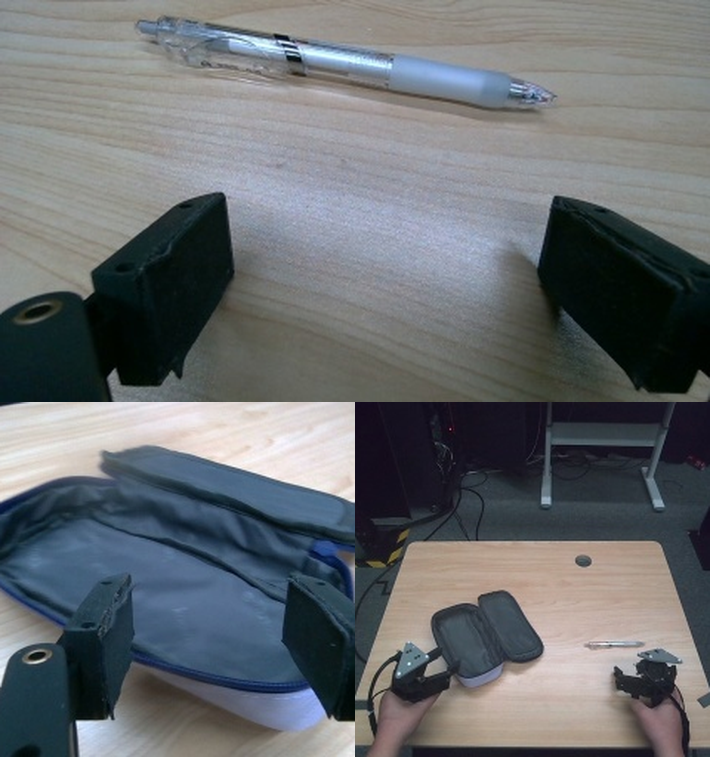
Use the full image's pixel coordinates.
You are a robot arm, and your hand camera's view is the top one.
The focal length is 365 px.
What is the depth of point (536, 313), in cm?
9.5
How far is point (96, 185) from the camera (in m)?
0.11
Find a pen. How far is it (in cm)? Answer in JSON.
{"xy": [344, 64], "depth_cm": 12.2}
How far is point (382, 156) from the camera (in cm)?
11.6
